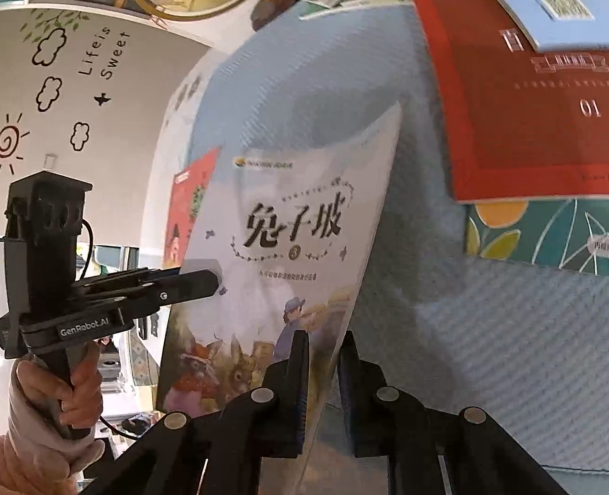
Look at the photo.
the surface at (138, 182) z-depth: 139 centimeters
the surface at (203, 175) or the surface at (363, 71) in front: The surface at (363, 71)
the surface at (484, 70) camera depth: 11 centimeters
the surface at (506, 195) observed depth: 11 centimeters
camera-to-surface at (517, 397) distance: 9 centimeters
